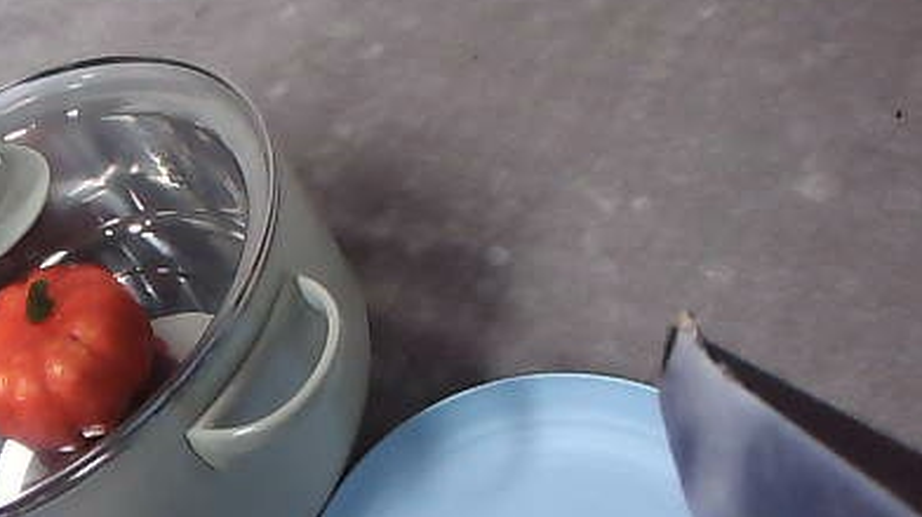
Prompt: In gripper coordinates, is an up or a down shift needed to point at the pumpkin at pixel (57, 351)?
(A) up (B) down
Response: (B) down

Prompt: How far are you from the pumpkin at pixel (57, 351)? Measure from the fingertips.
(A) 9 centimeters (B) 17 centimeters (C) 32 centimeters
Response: (C) 32 centimeters

